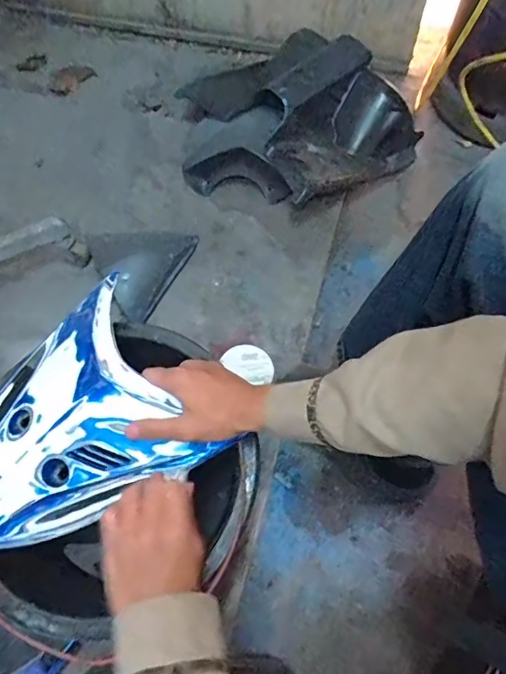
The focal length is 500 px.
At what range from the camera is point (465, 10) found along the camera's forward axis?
864mm

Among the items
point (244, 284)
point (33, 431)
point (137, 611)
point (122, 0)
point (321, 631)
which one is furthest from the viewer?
point (122, 0)

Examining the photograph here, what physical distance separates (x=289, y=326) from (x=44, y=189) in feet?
1.943

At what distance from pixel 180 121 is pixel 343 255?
0.442m

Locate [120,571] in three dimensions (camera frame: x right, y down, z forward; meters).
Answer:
(-0.112, 0.198, 0.418)

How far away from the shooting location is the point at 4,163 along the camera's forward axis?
1.051m

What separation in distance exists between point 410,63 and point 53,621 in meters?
1.255

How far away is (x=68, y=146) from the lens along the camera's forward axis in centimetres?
105.5

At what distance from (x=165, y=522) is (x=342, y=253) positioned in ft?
2.096

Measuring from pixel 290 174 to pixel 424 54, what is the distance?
21.41 inches

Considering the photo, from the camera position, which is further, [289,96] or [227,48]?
[227,48]

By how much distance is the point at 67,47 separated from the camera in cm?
119.2

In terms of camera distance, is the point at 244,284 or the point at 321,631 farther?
the point at 244,284

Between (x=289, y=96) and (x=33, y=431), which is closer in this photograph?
(x=33, y=431)

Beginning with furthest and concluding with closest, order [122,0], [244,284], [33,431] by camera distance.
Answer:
[122,0]
[244,284]
[33,431]

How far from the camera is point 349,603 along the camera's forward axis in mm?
727

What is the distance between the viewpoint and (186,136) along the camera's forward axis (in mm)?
1006

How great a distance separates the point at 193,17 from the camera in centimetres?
114.5

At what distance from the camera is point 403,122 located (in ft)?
3.216

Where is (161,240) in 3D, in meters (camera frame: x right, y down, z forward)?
(-0.171, -0.179, 0.922)

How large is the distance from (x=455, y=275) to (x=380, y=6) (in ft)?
2.908

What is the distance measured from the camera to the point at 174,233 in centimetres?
97.0

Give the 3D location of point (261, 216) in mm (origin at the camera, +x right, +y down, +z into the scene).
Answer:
(17, -231, 948)
